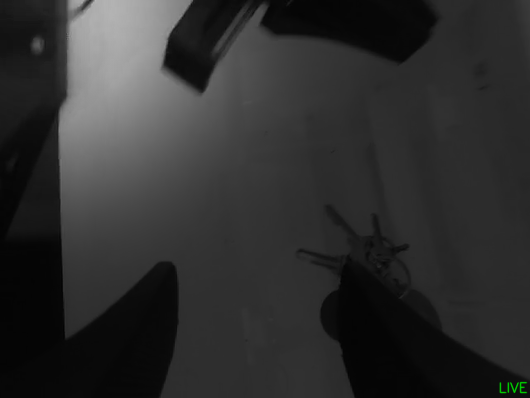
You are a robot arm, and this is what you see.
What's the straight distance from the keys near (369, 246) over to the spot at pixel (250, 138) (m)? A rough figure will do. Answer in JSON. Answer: {"value_m": 0.14}
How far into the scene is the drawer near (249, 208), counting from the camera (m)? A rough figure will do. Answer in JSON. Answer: {"value_m": 0.36}
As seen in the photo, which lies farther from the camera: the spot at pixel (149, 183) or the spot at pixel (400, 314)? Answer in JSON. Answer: {"value": "spot at pixel (149, 183)"}
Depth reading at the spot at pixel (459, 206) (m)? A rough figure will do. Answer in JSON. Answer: {"value_m": 0.38}
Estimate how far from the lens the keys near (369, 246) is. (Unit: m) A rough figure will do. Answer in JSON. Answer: {"value_m": 0.36}
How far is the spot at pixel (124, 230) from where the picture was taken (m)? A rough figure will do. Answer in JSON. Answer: {"value_m": 0.34}
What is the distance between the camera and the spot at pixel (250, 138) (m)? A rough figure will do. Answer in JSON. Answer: {"value_m": 0.37}
